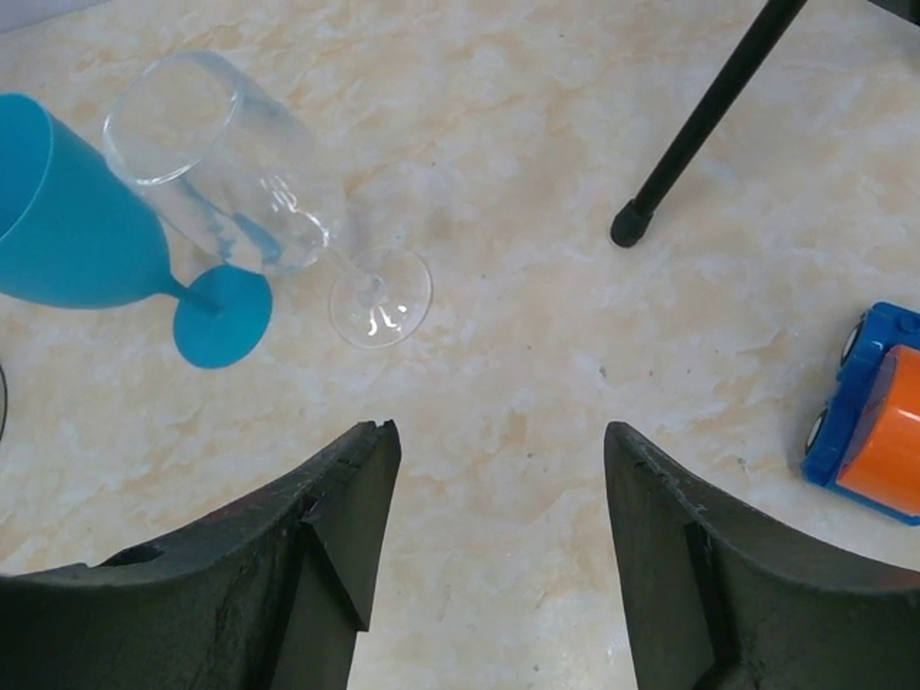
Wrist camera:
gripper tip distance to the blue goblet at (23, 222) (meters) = 0.226
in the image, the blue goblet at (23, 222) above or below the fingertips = above
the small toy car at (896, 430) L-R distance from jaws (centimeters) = right: 14.9
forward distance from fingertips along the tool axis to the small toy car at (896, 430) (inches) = 1.8
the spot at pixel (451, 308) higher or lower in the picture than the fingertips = higher
